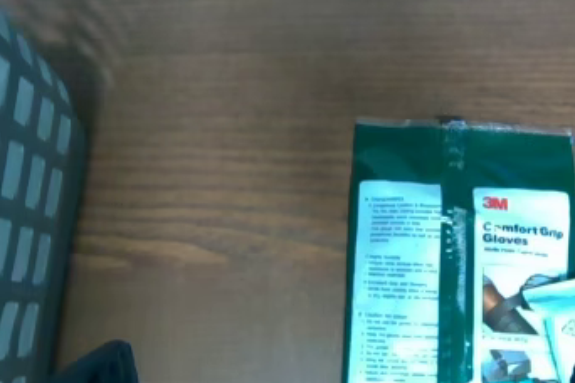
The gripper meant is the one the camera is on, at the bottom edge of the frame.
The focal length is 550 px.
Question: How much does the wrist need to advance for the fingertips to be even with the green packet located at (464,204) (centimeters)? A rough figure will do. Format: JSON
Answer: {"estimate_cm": 22}

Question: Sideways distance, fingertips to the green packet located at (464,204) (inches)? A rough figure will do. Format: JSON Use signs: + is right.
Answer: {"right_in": 3}

